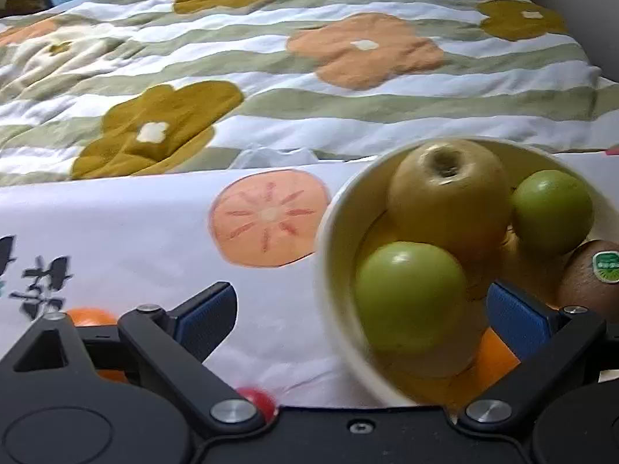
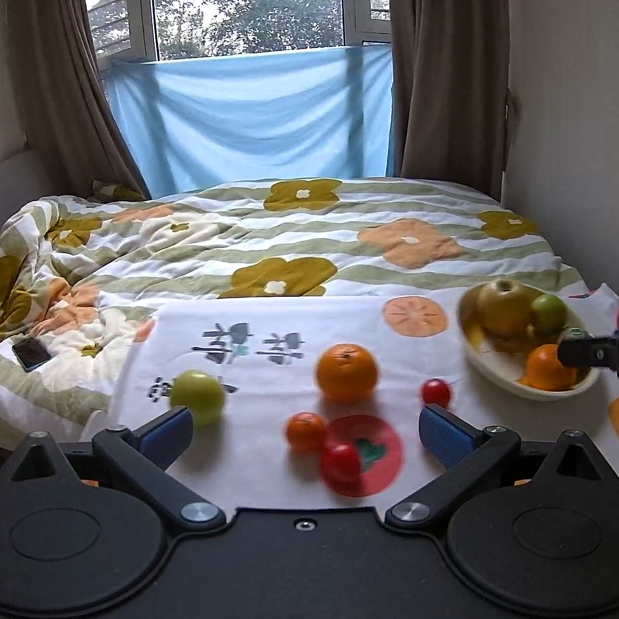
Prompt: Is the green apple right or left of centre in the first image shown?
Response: right

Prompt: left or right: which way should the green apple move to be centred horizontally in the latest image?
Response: right

